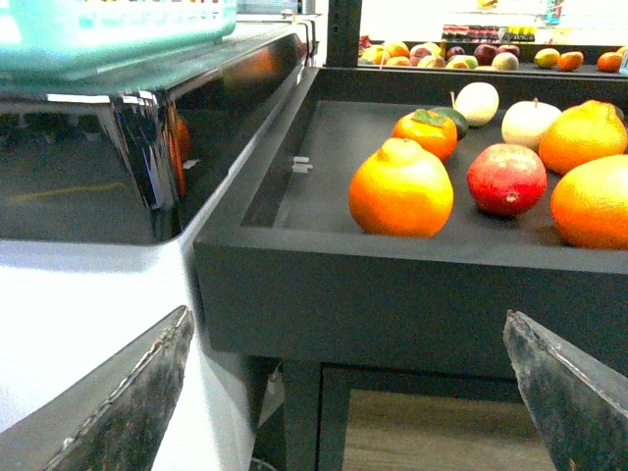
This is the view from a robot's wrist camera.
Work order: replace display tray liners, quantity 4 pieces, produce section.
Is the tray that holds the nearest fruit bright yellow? No, the tray is black or dark grey.
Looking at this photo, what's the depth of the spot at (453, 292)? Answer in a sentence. The spot at (453, 292) sits 22.1 centimetres from the camera.
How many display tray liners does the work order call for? 4 pieces
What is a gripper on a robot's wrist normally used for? It is used to grasp and hold objects so they can be picked up and moved.
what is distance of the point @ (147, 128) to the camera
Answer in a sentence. The photo places the point @ (147, 128) at a depth of 16.6 centimetres.
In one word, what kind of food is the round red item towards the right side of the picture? Fruit
